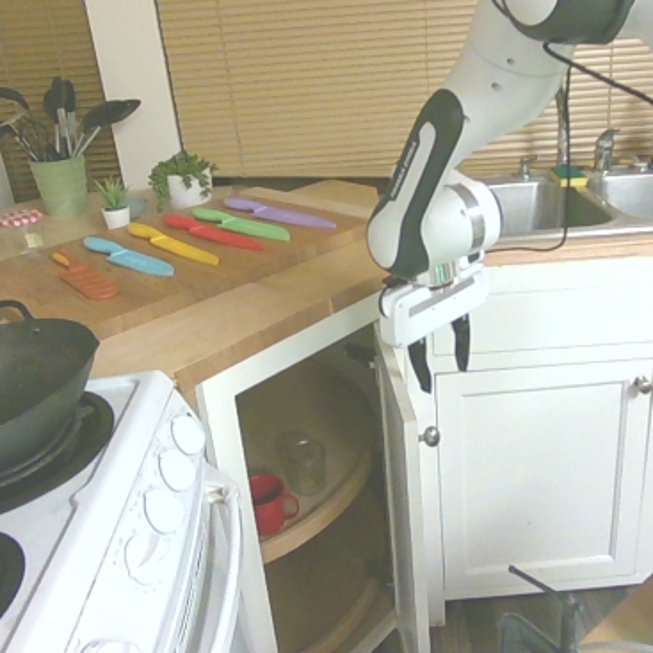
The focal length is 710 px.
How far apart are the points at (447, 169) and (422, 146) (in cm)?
3.7
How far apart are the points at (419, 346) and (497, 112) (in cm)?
40.8
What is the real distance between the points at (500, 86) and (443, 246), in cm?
22.3
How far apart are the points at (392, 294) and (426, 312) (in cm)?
6.4
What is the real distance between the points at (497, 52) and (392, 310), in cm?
40.3
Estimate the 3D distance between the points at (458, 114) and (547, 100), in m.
0.10
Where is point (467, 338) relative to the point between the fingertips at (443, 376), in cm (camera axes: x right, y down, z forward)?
3.6, -5.8, 0.2
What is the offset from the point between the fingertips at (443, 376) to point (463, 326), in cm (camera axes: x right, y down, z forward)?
2.9, -7.8, -0.9
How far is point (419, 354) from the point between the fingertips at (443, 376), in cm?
8.4
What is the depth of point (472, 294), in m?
1.07
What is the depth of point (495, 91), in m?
0.72
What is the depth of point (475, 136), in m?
0.75
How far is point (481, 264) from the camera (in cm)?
106.4
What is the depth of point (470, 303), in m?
1.07
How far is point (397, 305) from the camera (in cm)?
97.9
